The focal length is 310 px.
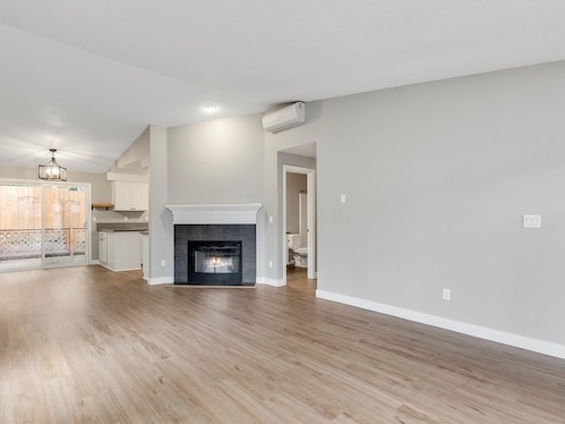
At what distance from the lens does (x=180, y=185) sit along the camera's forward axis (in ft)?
18.0

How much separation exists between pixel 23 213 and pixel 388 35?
863 centimetres

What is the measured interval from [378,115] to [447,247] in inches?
69.0

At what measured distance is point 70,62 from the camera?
319cm

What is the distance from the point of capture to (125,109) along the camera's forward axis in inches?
179

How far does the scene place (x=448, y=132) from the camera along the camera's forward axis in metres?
3.34

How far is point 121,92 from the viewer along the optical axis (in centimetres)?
398

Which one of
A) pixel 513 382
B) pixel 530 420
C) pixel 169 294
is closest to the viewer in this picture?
pixel 530 420

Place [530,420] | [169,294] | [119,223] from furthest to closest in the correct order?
[119,223] → [169,294] → [530,420]

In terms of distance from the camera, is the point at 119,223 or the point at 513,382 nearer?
the point at 513,382

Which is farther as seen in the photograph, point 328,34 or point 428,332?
point 428,332

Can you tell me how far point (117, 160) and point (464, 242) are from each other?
7.34 meters

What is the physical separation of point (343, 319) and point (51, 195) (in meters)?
7.69

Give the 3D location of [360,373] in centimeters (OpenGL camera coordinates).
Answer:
(59, -124, -235)

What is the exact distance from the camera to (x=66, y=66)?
3241 millimetres

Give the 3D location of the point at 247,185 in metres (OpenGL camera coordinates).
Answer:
(-0.61, 0.45, -5.29)

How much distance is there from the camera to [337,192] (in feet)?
14.0

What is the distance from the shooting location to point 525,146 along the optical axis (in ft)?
9.54

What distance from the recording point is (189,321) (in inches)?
135

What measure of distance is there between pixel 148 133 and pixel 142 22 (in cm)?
330

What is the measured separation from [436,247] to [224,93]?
10.6 ft

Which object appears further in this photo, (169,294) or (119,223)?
(119,223)

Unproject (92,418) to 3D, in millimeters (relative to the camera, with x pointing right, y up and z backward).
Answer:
(-1126, -1223, -1748)
